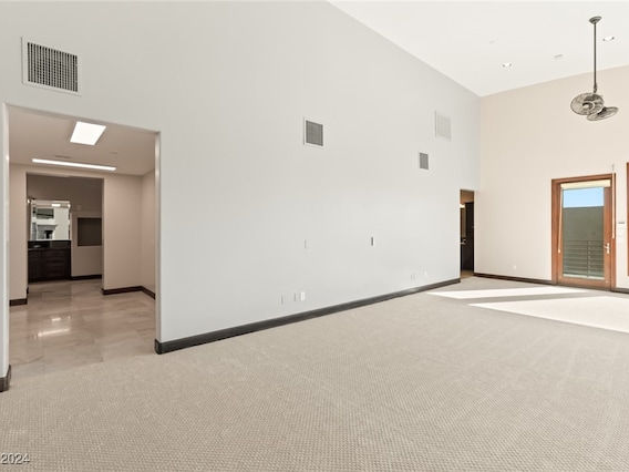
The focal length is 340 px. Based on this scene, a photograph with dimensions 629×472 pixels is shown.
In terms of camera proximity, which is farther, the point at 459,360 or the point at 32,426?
the point at 459,360

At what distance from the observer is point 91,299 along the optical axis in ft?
22.3

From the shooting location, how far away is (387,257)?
254 inches

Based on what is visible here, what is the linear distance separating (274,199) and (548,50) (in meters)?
6.40

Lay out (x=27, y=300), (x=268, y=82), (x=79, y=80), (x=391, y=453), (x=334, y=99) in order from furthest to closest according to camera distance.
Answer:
(x=27, y=300) → (x=334, y=99) → (x=268, y=82) → (x=79, y=80) → (x=391, y=453)

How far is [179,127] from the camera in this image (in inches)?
150

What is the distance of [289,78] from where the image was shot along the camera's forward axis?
191 inches

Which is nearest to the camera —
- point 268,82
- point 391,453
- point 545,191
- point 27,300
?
point 391,453

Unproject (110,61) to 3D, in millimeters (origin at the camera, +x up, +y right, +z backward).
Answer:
(1707, -1997, -3366)

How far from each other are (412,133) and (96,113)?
5.68 metres

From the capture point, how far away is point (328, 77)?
5.38m

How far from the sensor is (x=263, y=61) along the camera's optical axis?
4527mm

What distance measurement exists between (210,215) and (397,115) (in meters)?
4.42

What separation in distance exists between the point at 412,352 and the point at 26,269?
682cm

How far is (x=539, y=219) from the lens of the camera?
8255 mm

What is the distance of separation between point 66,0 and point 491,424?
196 inches

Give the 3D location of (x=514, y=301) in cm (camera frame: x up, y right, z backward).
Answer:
(-123, 375, -629)

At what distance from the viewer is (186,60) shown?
3856mm

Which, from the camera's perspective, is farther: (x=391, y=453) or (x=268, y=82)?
(x=268, y=82)

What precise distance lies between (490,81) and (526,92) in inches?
43.1

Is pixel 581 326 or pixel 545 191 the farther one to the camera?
pixel 545 191

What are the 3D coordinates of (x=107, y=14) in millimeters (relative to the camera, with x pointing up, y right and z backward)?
(2164, -2020, -3368)

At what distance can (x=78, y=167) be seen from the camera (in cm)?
661
